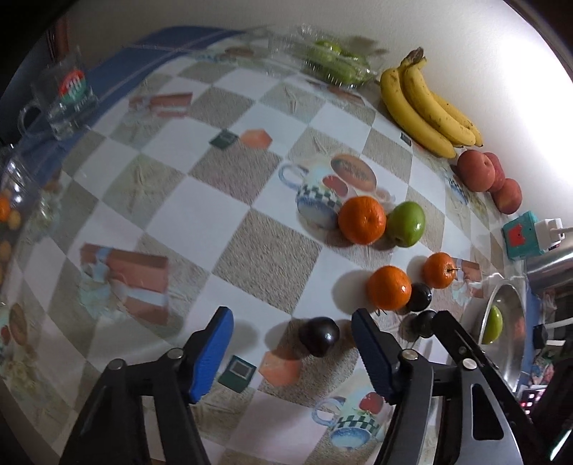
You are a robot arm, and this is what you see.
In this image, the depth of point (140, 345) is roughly 12.3 cm.
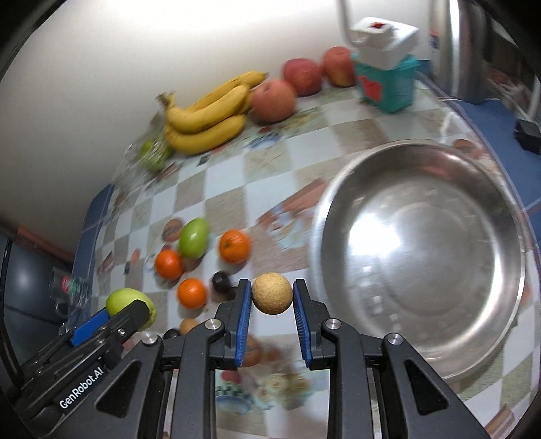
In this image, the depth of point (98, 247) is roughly 39.4 cm.
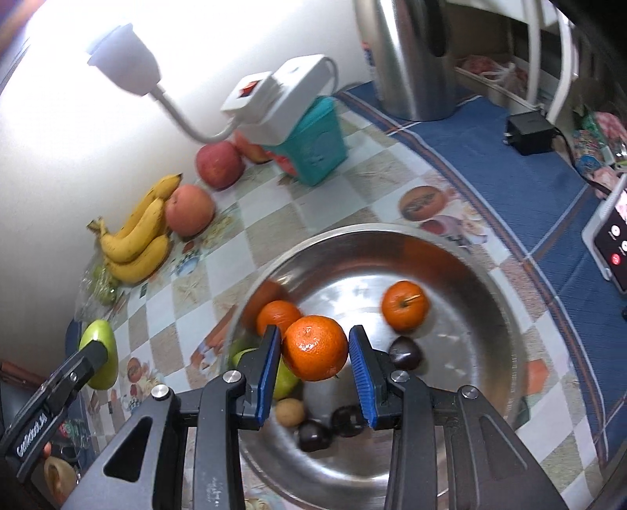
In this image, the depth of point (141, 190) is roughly 35.3 cm.
